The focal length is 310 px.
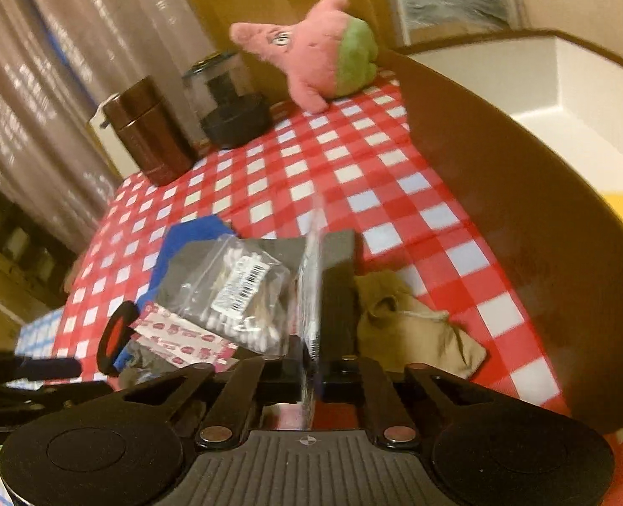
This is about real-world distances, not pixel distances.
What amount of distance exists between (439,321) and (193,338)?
0.168 meters

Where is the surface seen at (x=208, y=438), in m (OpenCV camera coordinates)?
(-0.020, 0.037, 0.052)

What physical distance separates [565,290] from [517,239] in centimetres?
5.1

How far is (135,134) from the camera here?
44.8 cm

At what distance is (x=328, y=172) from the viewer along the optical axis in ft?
1.160

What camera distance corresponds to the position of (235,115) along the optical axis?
0.469m

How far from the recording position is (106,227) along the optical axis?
50.4cm

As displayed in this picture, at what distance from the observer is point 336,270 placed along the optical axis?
23.5cm

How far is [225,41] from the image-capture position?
470 mm

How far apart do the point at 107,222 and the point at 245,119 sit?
13.28 inches

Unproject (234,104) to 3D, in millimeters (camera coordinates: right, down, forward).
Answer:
(-126, -248, 468)

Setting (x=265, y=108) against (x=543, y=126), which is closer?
(x=543, y=126)

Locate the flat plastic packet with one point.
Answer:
(313, 288)

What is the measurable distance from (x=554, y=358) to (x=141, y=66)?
1590 mm

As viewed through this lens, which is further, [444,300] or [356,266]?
[356,266]

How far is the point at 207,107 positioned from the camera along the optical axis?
46.7cm

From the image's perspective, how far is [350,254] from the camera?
0.248m

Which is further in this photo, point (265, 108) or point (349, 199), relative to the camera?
point (265, 108)
